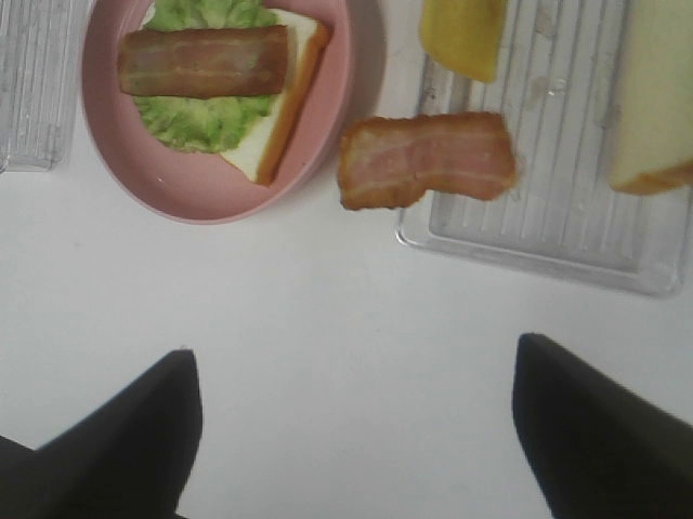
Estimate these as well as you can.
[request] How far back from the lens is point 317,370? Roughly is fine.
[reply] 14 in
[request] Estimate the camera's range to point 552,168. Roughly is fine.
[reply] 12 in
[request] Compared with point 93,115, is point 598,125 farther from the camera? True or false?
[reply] False
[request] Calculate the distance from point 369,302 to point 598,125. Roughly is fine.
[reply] 6 in
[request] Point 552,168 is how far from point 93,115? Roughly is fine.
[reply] 12 in
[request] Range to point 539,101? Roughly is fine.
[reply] 12 in
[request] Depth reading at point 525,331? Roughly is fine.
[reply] 12 in
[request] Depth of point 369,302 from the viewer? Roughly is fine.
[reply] 13 in
